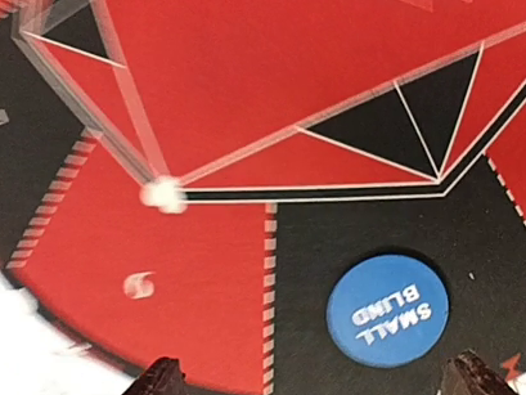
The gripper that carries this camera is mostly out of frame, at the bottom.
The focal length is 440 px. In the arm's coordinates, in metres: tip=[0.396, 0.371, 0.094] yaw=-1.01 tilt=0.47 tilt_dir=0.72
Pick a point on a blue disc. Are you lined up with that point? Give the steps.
Blue disc: at (389, 305)
Going straight down, the gripper lands at: (329, 288)
Error right in the picture ≈ 0.024 m
Error up in the picture ≈ -0.007 m
Picture right, in the arm's axes = (cos(yaw), sin(yaw)) = (cos(-1.01), sin(-1.01)) = (0.532, -0.847)
Picture up, in the arm's axes = (-sin(yaw), cos(yaw)) = (0.847, 0.532)
Move = error right × picture right + error up × picture up = 0.024 × (0.532, -0.847) + (-0.007) × (0.847, 0.532) = (0.007, -0.024) m
Goal = tip + move = (0.396, 0.371) + (0.007, -0.024) = (0.403, 0.347) m
Distance to move = √(0.007² + (-0.024)²) = 0.025 m
Lined up (within 0.02 m)? 0.025 ≥ 0.02, so no
